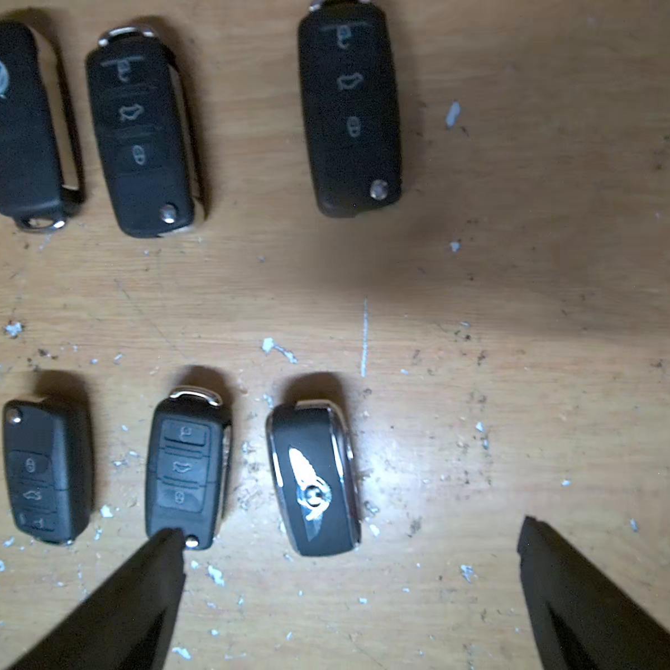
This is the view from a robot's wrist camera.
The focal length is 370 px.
If x-coordinates increased from the right edge toward the left edge, would the silver winged emblem at pixel (315, 481) have a higher x-coordinate than the three-button key at pixel (184, 464)? No.
An arrow drawn on the photo from the silver winged emblem at pixel (315, 481) to the three-button key at pixel (184, 464) points which way horizontally, right or left? Left.
